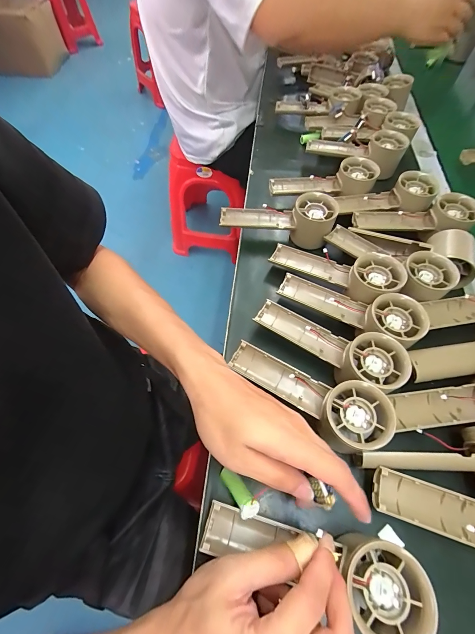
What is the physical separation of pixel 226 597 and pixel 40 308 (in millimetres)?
245

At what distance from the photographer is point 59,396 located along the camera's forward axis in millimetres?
267

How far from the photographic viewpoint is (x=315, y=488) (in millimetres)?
208

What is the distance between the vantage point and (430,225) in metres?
0.40

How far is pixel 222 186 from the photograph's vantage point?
1.09 meters

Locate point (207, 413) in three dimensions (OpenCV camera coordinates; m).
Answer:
(-0.022, 0.071, 0.210)

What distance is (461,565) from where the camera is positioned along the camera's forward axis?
0.24 metres

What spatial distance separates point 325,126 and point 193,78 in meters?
0.46

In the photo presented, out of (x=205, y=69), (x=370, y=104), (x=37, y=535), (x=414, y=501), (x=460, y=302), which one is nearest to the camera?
(x=414, y=501)

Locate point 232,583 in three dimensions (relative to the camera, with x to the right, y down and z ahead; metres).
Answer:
(-0.003, 0.167, 0.180)

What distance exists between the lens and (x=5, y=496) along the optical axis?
0.791 ft

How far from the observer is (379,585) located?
7.79 inches

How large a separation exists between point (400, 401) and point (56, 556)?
0.38 m

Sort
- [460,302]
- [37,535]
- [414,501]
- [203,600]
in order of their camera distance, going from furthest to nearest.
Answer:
[460,302]
[37,535]
[414,501]
[203,600]

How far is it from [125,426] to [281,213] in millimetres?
356

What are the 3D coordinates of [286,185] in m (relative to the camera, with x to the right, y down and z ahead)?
(0.077, -0.206, 0.451)

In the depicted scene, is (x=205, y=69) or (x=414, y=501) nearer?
(x=414, y=501)

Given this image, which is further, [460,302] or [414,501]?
[460,302]

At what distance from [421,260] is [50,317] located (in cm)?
39.9

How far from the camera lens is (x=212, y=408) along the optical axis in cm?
21.1

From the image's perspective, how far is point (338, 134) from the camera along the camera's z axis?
0.52m

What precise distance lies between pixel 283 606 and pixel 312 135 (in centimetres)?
64.2

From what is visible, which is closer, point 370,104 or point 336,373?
point 336,373
